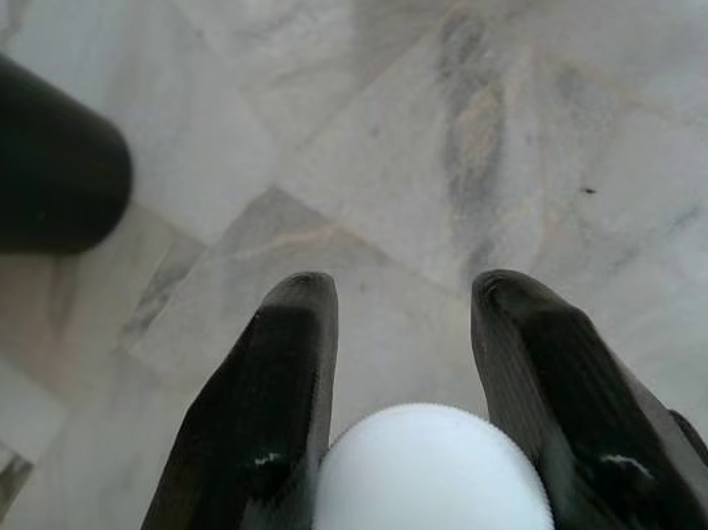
### Is the separation between the marble floor seen at (493, 134) and the camera under 2 m?
yes

### Is the separation between point (481, 114) and the camera under 1 m?
yes

### Is the separation between point (375, 157) and the camera under 1 m?
yes

### Is the separation between point (401, 127) and the camera under 1 m?
yes

### Is the separation between point (690, 199) and the camera under 0.36 m?
no

